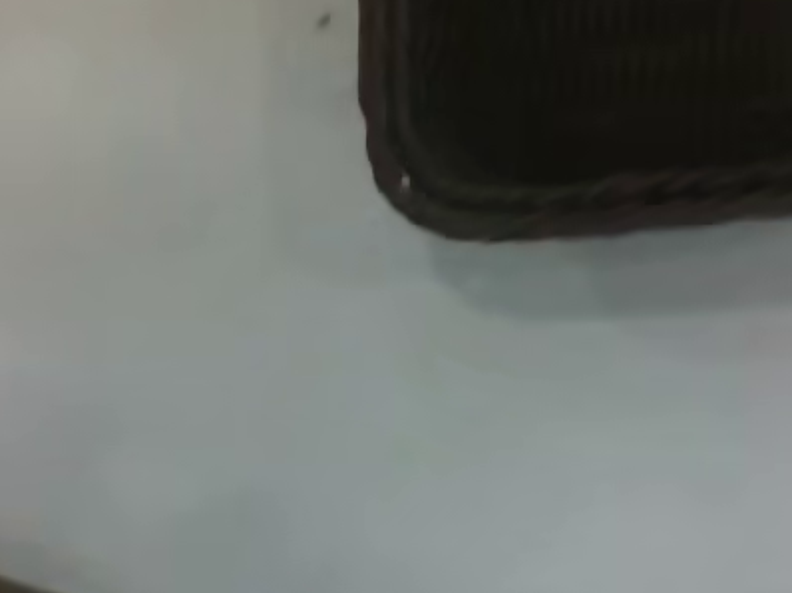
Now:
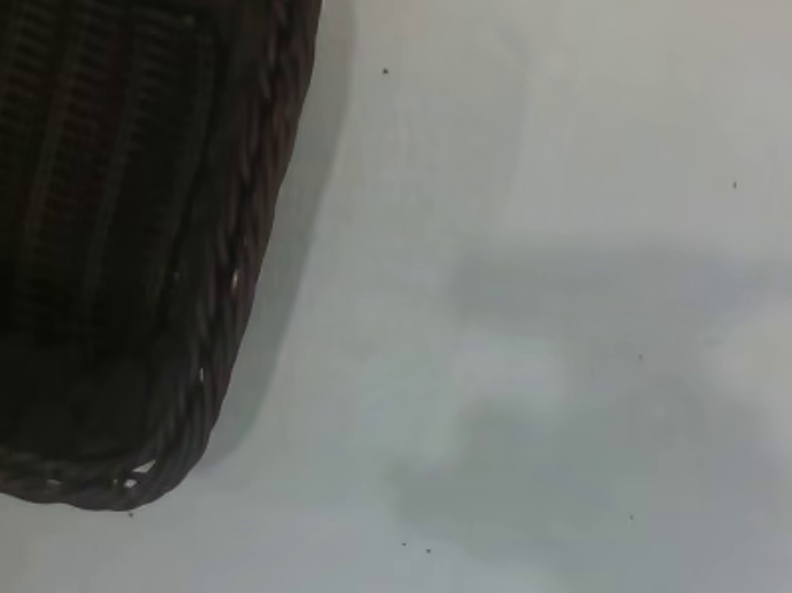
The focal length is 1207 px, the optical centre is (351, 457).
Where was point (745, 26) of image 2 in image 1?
out of view
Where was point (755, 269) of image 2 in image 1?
out of view
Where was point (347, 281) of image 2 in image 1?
hidden
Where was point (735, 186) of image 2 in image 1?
out of view
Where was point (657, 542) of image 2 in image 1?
out of view
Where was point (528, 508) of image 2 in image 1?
out of view
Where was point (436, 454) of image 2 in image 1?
[720, 387]
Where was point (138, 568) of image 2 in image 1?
[384, 510]
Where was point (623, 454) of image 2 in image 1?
out of view
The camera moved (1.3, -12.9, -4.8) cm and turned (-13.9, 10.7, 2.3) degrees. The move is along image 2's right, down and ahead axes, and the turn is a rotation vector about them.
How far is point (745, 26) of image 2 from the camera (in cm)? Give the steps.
Same point in image 1: out of view, so can't triangulate
Depth ≈ 44.5 cm
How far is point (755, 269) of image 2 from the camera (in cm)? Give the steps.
Same point in image 1: out of view, so can't triangulate
Depth ≈ 45.4 cm
